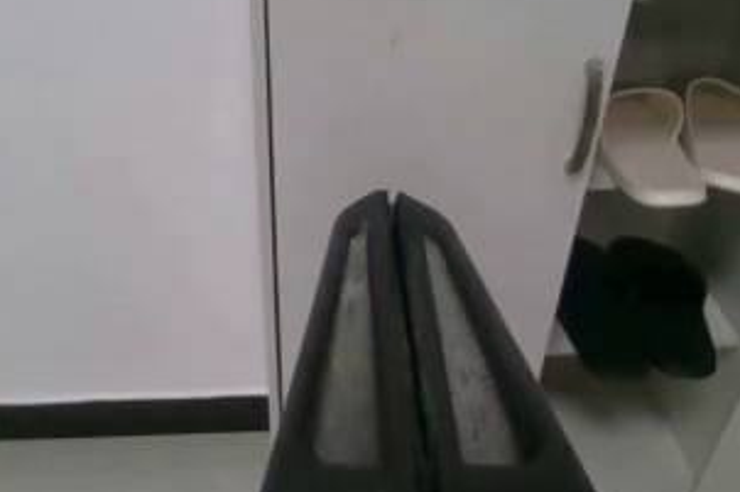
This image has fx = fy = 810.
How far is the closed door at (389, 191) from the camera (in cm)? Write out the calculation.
Real span ≈ 22.9 cm
Edges: (271, 193), (585, 190)
Span in pixels = sqrt((585 - 271)^2 + (193 - 190)^2) = 314 px
Depth = focal length * real span / span in pixels = 810 * 22.9 / 314 = 59.1 cm
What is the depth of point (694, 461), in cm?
91.2
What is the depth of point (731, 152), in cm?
68.8
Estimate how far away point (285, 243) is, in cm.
59.2
